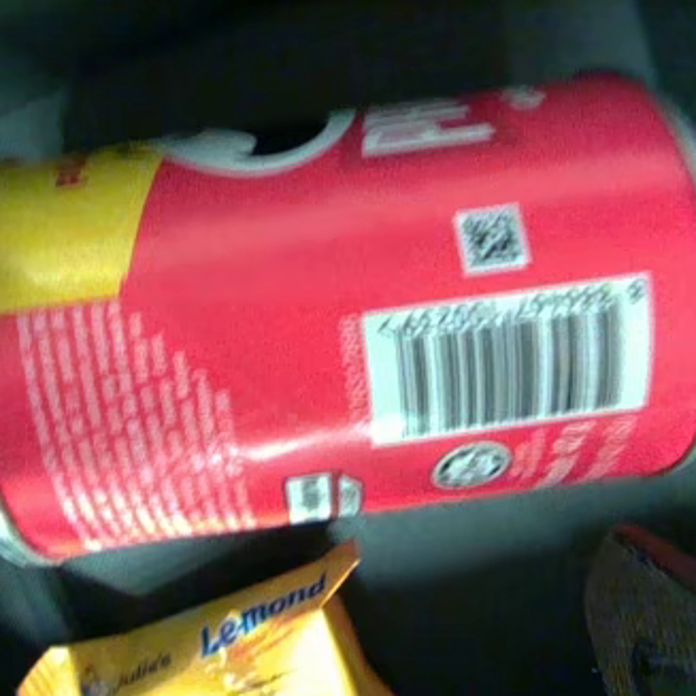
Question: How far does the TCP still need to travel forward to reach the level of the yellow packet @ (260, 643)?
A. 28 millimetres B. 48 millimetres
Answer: A

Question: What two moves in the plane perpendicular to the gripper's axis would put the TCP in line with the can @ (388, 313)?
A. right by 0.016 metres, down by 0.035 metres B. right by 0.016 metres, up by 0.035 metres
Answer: B

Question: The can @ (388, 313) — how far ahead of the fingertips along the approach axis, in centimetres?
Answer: 0.5 centimetres.

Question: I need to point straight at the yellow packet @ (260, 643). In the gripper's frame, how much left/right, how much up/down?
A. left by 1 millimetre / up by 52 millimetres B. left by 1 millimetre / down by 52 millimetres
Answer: B

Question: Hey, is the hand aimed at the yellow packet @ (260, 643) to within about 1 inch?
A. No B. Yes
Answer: A

